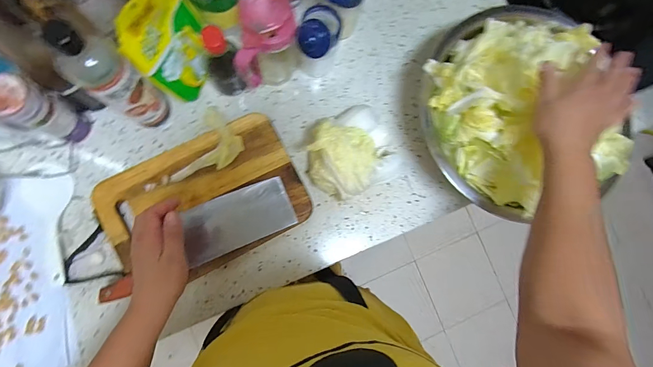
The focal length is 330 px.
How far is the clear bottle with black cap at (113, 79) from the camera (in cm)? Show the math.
Endpoints: (41, 30), (169, 113)
Real size ≈ 20.1 cm
Apparent size = √((169 - 41)² + (113 - 30)²) = 153 px
Depth = focal length × real size / apparent size = 330 × 20.1 / 153 = 43.4 cm
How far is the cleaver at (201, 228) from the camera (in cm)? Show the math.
Endpoints: (128, 229), (291, 201)
Real size ≈ 25.9 cm
Apparent size = √((291 - 128)² + (229 - 201)²) = 165 px
Depth = focal length × real size / apparent size = 330 × 25.9 / 165 = 51.8 cm
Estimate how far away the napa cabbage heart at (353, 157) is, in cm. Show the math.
Endpoints: (306, 171), (389, 135)
Real size ≈ 14.4 cm
Apparent size = √((389 - 306)² + (171 - 135)²) = 90 px
Depth = focal length × real size / apparent size = 330 × 14.4 / 90 = 52.8 cm
